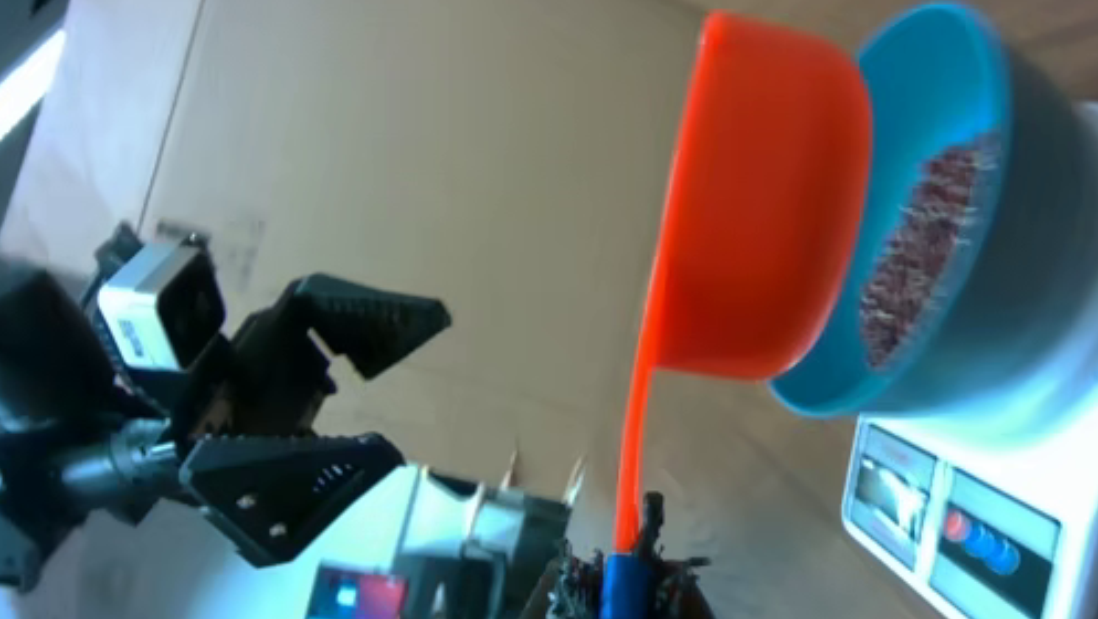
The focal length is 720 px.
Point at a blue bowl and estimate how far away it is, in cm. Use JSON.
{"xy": [959, 89], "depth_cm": 31.4}
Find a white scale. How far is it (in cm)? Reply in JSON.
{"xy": [997, 480], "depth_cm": 28.6}
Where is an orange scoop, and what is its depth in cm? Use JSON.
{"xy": [767, 184], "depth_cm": 10.0}
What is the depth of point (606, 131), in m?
1.025
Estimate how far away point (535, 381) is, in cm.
111.1
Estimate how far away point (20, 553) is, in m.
0.361
